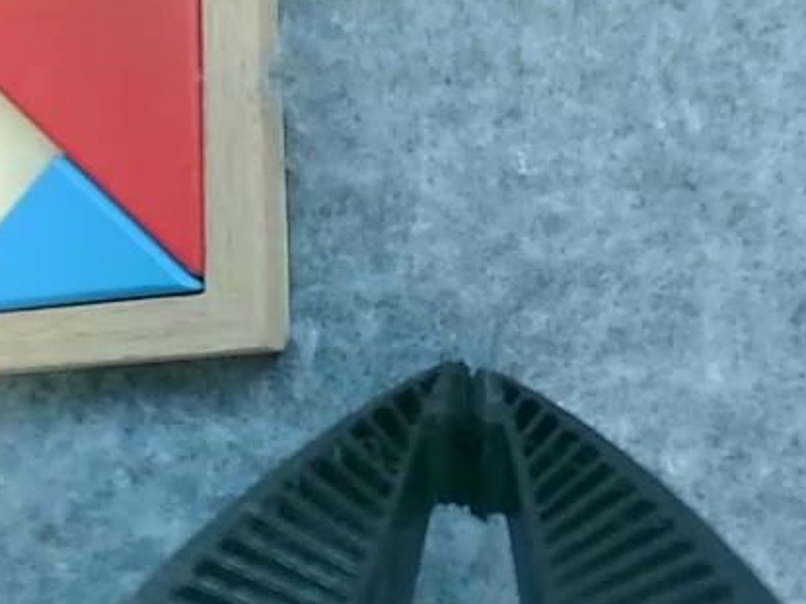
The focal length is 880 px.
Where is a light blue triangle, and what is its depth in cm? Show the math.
Pixel: (63, 250)
Edges: (51, 163), (65, 305)
Apparent size = sqrt((65 - 51)^2 + (305 - 163)^2) = 143 px
Real size ≈ 2.3 cm
Distance from the camera = focal length * real size / apparent size = 880 * 2.3 / 143 = 14.2 cm
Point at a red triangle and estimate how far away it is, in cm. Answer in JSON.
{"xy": [76, 18], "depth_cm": 14.8}
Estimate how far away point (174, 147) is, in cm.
14.2
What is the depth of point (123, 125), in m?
0.144
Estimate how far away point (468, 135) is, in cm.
14.5
